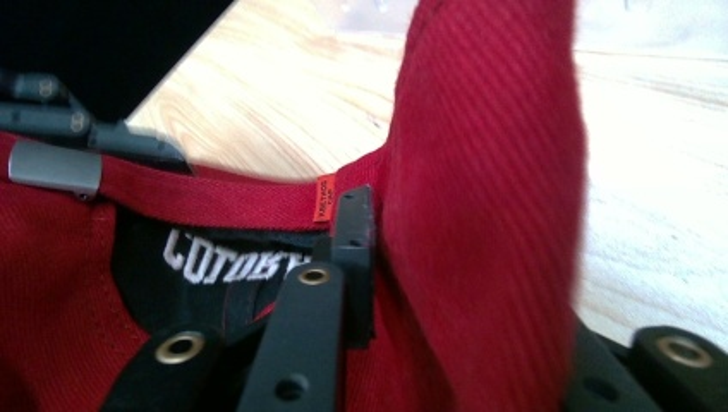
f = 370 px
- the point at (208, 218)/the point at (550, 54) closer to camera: The point at (550, 54).
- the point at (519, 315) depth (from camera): 5.5 centimeters.
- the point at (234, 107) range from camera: 35.3 centimeters.
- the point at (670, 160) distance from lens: 16.3 centimeters.
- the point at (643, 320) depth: 14.5 centimeters.
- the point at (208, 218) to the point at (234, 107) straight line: 21.0 centimeters.
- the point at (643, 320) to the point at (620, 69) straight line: 12.7 centimeters.
